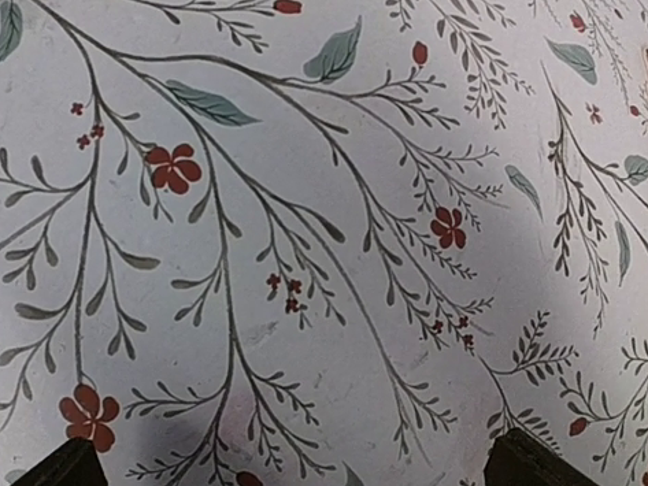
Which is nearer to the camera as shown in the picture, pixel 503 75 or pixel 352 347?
pixel 352 347

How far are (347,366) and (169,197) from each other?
0.230 ft

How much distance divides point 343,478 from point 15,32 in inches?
6.74

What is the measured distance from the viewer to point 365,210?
141 millimetres

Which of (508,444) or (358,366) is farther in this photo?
(358,366)

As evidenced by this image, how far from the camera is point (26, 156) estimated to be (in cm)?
11.1

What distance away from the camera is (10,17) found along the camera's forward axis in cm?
11.1

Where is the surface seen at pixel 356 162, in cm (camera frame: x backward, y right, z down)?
(-14.2, 1.0, -2.5)

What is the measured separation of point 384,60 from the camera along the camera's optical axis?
0.489 feet

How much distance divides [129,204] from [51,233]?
24mm

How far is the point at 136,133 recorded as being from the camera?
0.12m

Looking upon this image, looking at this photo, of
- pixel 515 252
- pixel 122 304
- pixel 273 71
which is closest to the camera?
pixel 122 304

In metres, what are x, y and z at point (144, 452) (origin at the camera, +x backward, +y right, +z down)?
(-0.113, -0.048, 0.058)

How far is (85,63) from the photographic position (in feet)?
0.39

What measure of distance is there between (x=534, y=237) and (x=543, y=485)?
0.343 ft

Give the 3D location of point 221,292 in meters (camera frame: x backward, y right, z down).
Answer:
(-0.125, -0.028, 0.014)

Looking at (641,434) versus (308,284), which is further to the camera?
(641,434)

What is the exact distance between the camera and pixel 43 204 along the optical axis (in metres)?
0.11

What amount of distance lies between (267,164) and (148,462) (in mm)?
92

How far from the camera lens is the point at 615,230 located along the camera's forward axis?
17.8cm

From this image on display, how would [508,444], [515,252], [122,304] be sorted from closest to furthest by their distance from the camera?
1. [508,444]
2. [122,304]
3. [515,252]

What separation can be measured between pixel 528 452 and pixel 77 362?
0.11 metres

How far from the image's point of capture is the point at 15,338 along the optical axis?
0.346 ft
